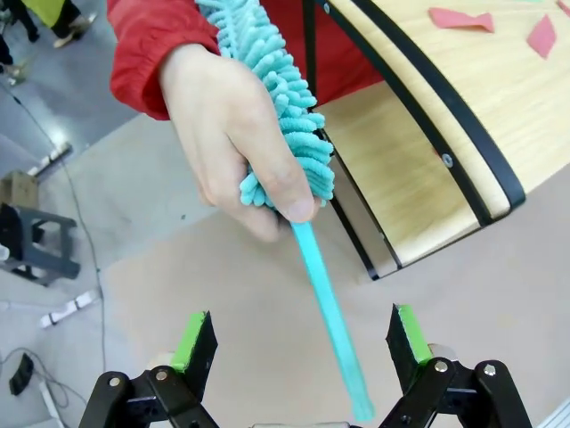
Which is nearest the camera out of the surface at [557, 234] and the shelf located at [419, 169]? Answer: shelf located at [419, 169]
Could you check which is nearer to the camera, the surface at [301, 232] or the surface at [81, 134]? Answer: surface at [301, 232]
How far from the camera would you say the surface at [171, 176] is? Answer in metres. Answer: 1.557
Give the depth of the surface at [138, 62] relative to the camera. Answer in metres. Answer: 0.185
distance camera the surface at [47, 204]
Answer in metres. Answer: 1.595
